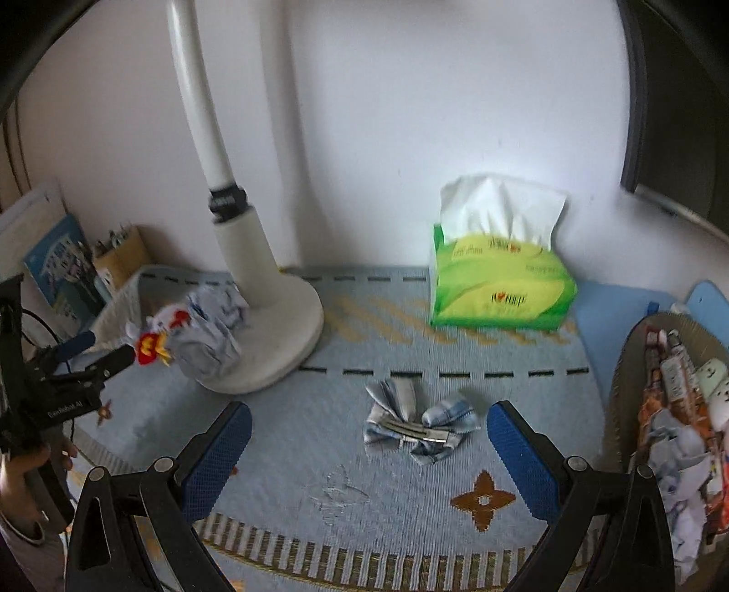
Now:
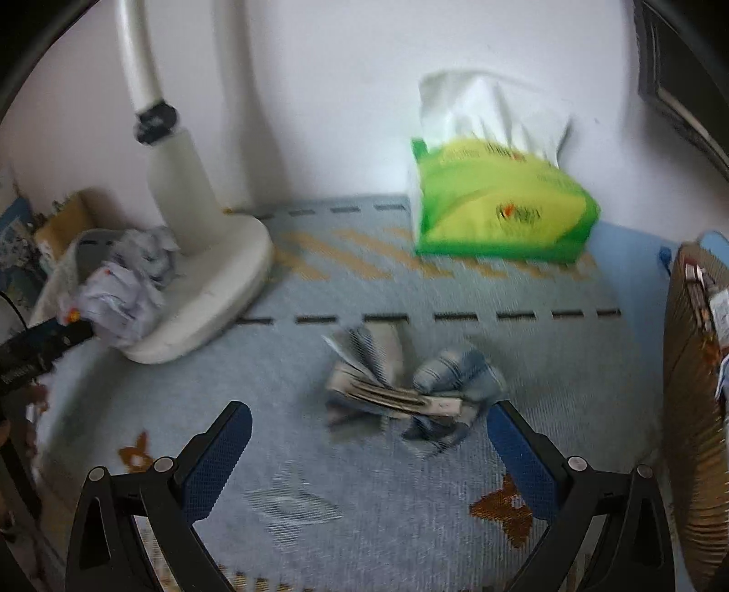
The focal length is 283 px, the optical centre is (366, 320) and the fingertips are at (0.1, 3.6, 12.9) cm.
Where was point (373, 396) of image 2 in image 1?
[394, 427]
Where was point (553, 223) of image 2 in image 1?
[536, 304]
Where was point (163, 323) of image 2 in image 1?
[239, 364]
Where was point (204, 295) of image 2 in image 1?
[271, 346]
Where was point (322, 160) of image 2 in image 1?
[361, 234]
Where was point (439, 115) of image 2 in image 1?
[455, 211]
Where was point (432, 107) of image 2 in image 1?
[450, 205]
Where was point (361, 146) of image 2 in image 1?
[393, 225]
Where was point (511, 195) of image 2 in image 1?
[503, 285]
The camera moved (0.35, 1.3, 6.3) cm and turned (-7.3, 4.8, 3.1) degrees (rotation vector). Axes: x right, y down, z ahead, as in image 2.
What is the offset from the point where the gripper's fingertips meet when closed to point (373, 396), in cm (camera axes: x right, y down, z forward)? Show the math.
In image 1: (394, 427)
Lens distortion: too large to triangulate
Estimated depth ≈ 10.5 cm
Right of the camera = (x - centre x) × depth / focal length = (373 - 366) × 10.5 / 283 = 0.3 cm
Down from the camera = (y - centre y) × depth / focal length = (396 - 320) × 10.5 / 283 = 2.8 cm
Offset = (right, down, depth) - fingertips = (0.3, 2.8, 10.5) - (0.1, 3.6, 12.9) = (0.2, -0.8, -2.4) cm
Would the fingertips close on that exact spot? maybe
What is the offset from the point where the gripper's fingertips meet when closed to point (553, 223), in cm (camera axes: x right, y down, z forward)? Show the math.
In image 1: (536, 304)
Lens distortion: too large to triangulate
Estimated depth ≈ 14.8 cm
Right of the camera ≈ 12.3 cm
Down from the camera ≈ -6.4 cm
Offset = (right, down, depth) - fingertips = (12.3, -6.4, 14.8) - (0.1, 3.6, 12.9) = (12.2, -10.0, 1.9) cm
Would the fingertips close on that exact spot? no
